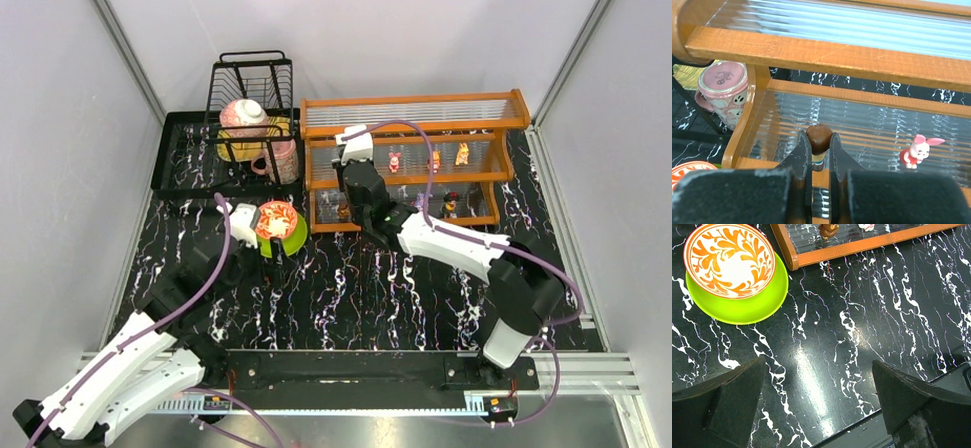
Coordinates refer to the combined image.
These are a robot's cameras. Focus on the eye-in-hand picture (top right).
camera distance: the pink mug near <722, 88> less than the brown-headed figurine near <819, 137>? Reply YES or NO.
NO
Give me the depth of the ribbed panel near <868, 126>. Answer in a sentence.
Judging by eye, the ribbed panel near <868, 126> is 25.0 centimeters from the camera.
I'd like the distance from the camera to pixel <826, 42>. Answer in a sentence.
Seen from the camera, pixel <826, 42> lies at a depth of 11.8 centimeters.
camera distance: the pink-white figurine near <915, 151> less than pixel <685, 96>? Reply YES or NO.
YES
How far into the scene is pixel <743, 202>, counting from the camera? Answer in a sentence.
The scene depth at pixel <743, 202> is 3.1 centimeters.
Is pixel <808, 146> or is pixel <690, 179> the farther one from the camera? Answer in a sentence.
Out of pixel <808, 146> and pixel <690, 179>, the one further from the camera is pixel <808, 146>.
Tell me the distance from the viewpoint to pixel <756, 38>. Answer in a sentence.
The range from the camera to pixel <756, 38> is 11.6 centimeters.
